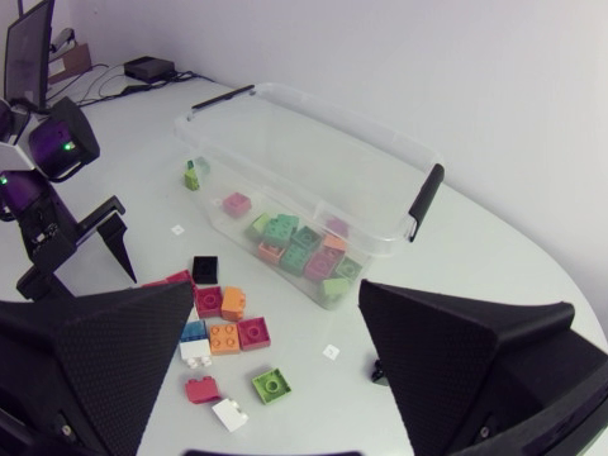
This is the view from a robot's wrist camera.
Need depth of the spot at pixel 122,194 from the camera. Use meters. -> 0.446 m
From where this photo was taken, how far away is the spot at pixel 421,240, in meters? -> 0.462 m
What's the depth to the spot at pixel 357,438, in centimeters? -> 24.9 cm
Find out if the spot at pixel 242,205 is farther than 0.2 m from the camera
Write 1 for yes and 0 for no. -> 1
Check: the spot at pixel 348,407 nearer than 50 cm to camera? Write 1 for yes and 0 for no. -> 1
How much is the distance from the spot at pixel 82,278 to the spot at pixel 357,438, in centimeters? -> 41.6 cm
